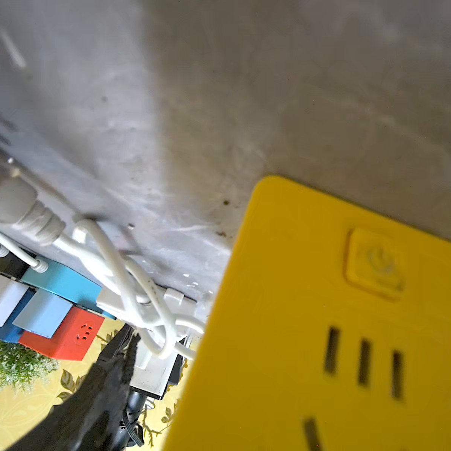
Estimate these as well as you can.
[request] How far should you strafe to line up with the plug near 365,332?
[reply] Right by 0.023 m
